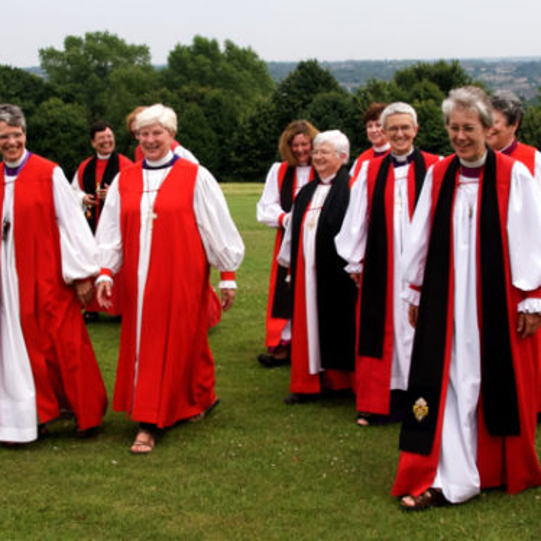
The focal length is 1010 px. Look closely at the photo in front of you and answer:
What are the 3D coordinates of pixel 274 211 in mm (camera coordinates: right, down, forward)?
(34, -552, 9508)

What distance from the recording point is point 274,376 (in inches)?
356

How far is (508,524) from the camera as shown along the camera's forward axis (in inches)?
211

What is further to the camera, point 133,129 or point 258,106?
point 258,106

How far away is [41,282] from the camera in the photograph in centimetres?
697

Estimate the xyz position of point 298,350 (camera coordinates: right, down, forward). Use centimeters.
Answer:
(22, 64, 803)

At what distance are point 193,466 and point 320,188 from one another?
281 cm

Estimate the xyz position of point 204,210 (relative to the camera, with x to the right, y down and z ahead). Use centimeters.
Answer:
(-46, -42, 709)

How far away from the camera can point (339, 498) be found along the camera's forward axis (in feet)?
19.2

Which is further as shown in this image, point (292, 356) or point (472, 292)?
point (292, 356)

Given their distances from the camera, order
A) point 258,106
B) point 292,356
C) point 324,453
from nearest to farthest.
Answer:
point 324,453 < point 292,356 < point 258,106

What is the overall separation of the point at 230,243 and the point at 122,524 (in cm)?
231

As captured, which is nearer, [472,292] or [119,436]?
[472,292]

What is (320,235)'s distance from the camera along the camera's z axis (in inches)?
319

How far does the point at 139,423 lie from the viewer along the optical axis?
23.4 ft

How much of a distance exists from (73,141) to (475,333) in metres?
67.6

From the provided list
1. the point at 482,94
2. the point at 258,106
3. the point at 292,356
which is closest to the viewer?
the point at 482,94

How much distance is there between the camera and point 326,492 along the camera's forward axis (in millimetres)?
5946

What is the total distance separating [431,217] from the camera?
5.73m

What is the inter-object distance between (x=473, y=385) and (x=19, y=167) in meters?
3.45

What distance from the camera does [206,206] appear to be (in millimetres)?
7093

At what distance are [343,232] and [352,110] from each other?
56.4 m

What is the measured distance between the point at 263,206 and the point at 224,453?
3.47 m
